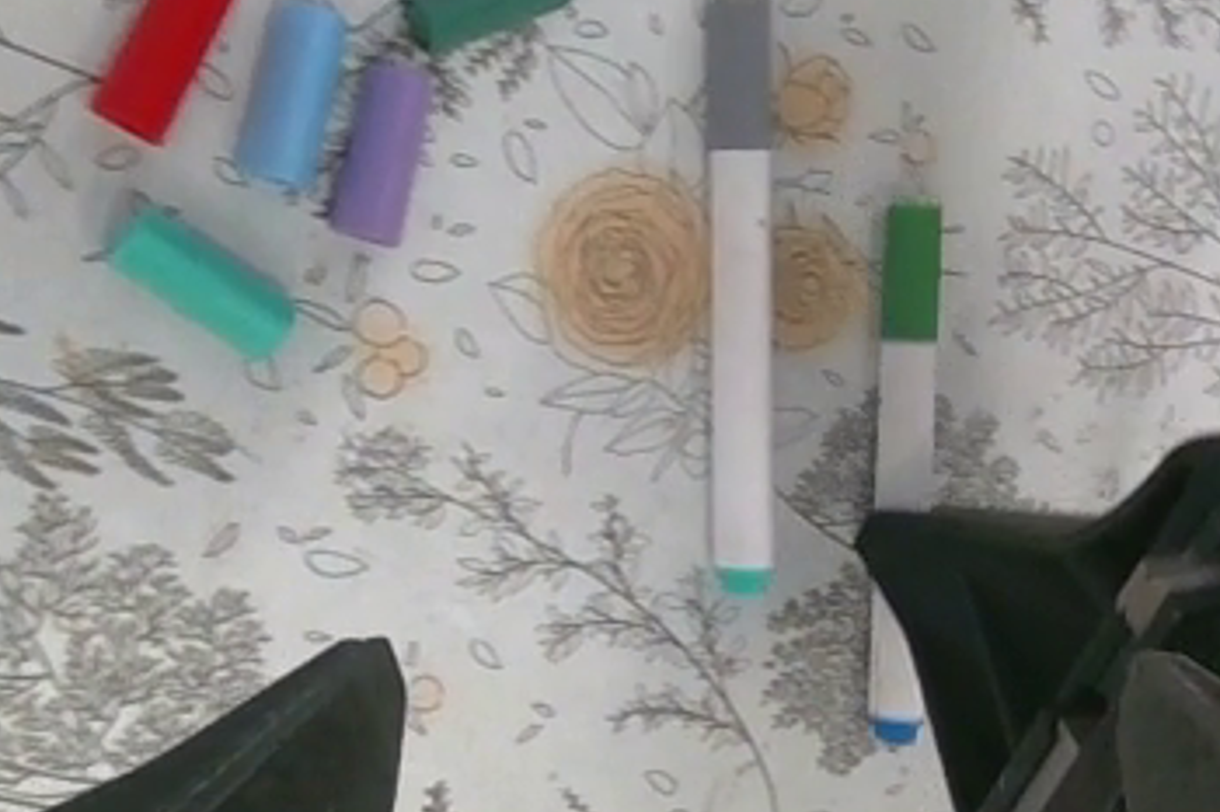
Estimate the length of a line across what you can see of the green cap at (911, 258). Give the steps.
Real size: about 2.9 cm
Opposite edges: (911, 203), (911, 339)
Size in pixels = 339 - 203 = 136 px
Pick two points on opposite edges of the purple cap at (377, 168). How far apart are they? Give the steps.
Real size: about 3.1 cm
Opposite edges: (361, 237), (403, 64)
Size in pixels = sqrt((403 - 361)^2 + (237 - 64)^2) = 178 px
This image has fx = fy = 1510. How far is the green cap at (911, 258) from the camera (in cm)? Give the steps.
Distance from the camera = focal length * real size / size in pixels = 1510 * 2.9 / 136 = 32.2 cm
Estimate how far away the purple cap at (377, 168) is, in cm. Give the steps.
Distance from the camera = focal length * real size / size in pixels = 1510 * 3.1 / 178 = 26.3 cm
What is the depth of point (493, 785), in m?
0.303
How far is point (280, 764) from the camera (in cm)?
11.4
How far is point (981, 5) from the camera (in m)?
0.337
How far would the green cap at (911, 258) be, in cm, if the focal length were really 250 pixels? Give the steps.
Distance from the camera = focal length * real size / size in pixels = 250 * 2.9 / 136 = 5.3 cm
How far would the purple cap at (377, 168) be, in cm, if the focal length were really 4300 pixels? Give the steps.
Distance from the camera = focal length * real size / size in pixels = 4300 * 3.1 / 178 = 74.9 cm
